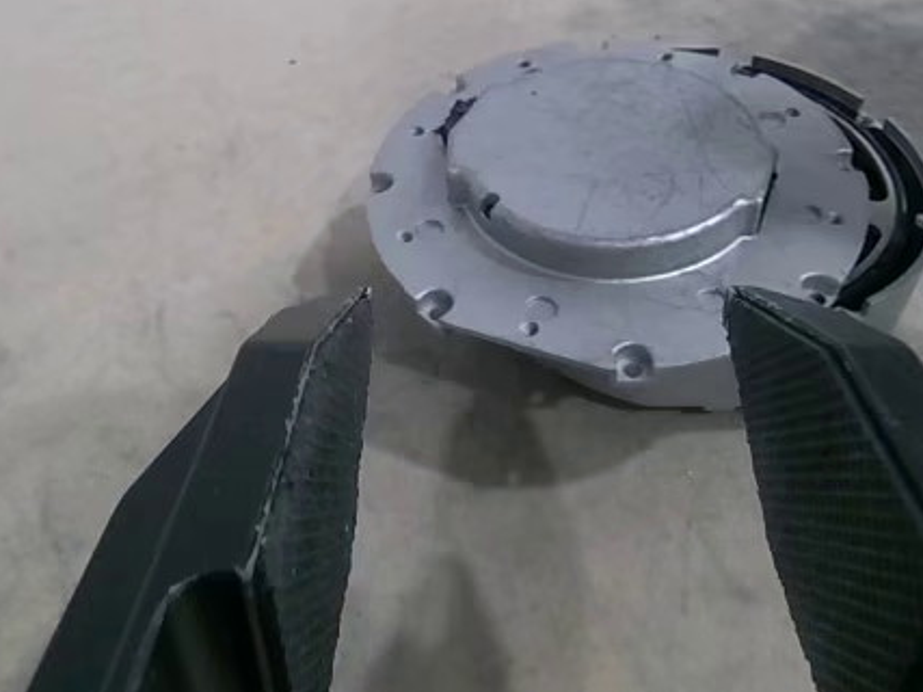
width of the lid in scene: 11.4 cm
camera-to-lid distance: 15.6 cm
